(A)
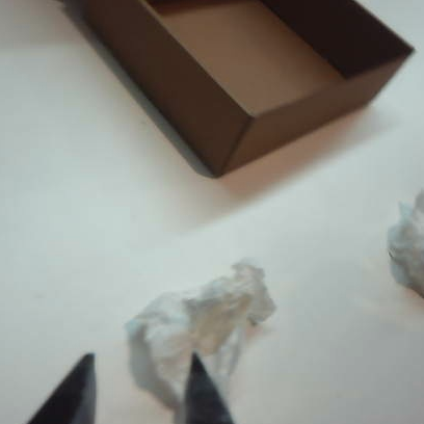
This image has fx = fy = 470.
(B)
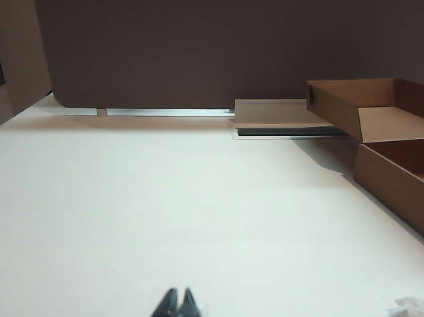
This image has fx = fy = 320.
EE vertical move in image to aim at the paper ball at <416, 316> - Down
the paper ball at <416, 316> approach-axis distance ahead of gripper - 0.108 m
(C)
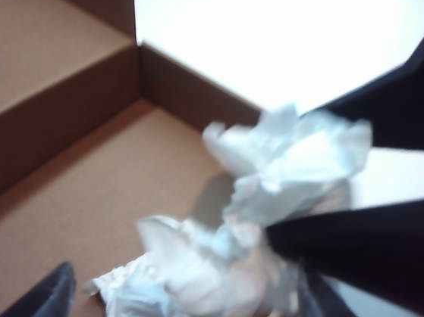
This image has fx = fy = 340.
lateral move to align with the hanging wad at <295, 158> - Right 0.036 m
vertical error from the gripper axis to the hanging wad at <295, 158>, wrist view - Up 0.015 m
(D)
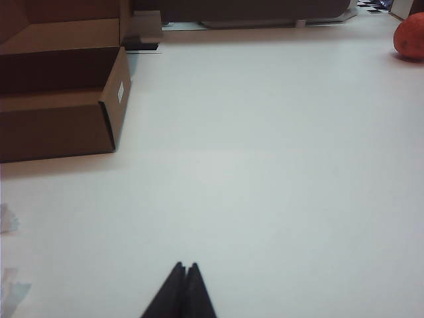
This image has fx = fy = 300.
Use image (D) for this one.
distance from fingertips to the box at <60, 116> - 0.266 m
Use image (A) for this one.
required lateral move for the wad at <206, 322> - Right
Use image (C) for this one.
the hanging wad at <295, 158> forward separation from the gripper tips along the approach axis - 0.035 m
